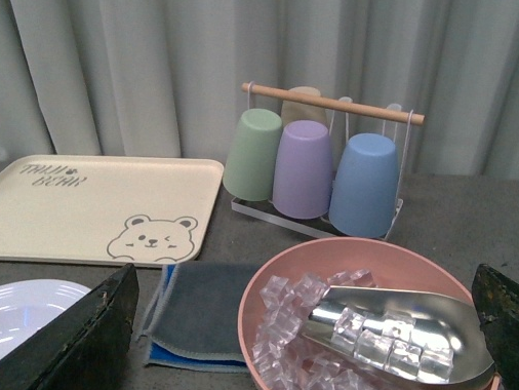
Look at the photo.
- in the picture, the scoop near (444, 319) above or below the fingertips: below
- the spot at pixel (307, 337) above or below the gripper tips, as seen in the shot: below
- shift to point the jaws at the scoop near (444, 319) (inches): right: 5.2 / down: 7.2
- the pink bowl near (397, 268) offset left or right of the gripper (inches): right: 4.7
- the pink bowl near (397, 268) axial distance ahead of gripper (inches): 8.9
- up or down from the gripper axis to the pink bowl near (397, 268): down
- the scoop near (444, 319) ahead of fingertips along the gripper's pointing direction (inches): 5.8
